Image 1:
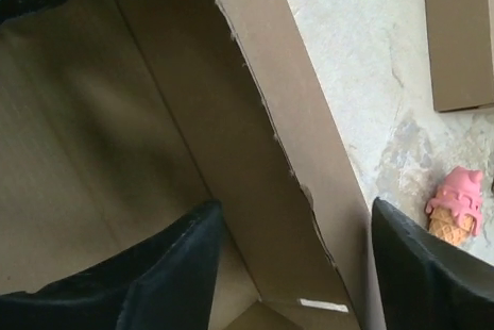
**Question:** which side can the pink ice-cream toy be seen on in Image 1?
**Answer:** right

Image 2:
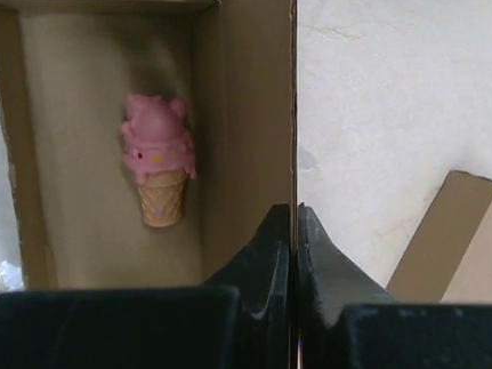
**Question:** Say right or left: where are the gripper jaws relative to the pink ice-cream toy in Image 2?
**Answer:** right

